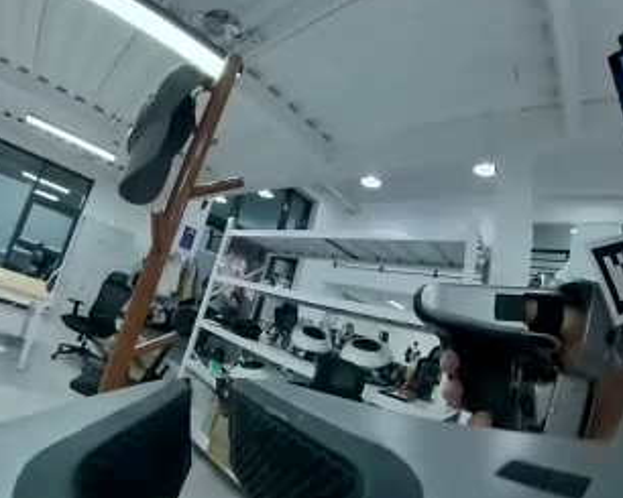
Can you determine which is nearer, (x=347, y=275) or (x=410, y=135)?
(x=410, y=135)

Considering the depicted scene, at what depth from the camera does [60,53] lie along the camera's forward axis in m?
1.823

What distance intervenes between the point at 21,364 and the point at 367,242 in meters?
3.066

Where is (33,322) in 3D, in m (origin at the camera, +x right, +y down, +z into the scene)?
(-2.438, 0.729, 2.002)

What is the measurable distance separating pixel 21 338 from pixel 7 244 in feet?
6.395

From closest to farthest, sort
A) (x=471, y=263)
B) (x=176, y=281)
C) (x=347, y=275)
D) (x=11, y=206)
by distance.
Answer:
(x=471, y=263)
(x=11, y=206)
(x=176, y=281)
(x=347, y=275)

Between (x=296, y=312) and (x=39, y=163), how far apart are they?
15.720 feet

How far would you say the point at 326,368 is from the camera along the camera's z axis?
1429mm

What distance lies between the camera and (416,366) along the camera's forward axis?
6.383ft

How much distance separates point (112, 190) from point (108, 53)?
311.6cm

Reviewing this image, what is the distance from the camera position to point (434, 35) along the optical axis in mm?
1588

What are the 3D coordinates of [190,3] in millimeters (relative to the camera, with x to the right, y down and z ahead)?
(-640, -1538, 1476)

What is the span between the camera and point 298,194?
22.642 ft

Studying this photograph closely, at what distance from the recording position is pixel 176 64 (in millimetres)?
2033

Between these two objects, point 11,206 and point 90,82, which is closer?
point 90,82

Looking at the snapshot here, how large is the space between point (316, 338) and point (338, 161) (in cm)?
163.6

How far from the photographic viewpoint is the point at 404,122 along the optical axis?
243.4cm

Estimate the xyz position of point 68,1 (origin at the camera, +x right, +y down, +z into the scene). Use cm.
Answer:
(-155.6, -179.7, 131.6)

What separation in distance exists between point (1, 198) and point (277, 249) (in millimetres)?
4420

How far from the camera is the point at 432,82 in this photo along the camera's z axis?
6.410 ft

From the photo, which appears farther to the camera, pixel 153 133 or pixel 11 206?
pixel 11 206

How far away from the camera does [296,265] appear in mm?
9111

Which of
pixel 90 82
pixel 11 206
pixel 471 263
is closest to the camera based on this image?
pixel 471 263
